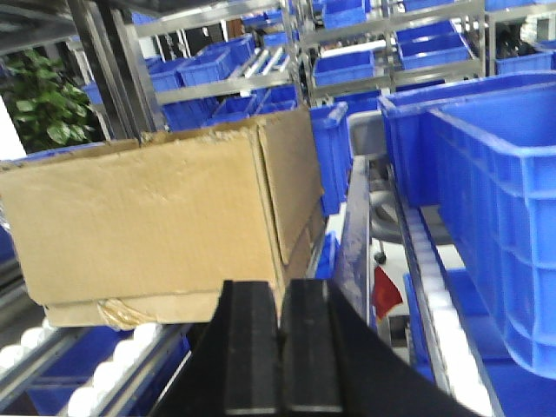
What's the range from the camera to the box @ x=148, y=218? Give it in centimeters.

43.1

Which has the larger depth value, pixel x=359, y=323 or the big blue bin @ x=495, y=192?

big blue bin @ x=495, y=192

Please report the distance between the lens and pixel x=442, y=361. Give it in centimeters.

34.5

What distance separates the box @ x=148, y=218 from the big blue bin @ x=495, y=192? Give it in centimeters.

31.4

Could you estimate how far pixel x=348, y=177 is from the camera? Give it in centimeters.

89.0

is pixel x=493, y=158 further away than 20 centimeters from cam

Yes

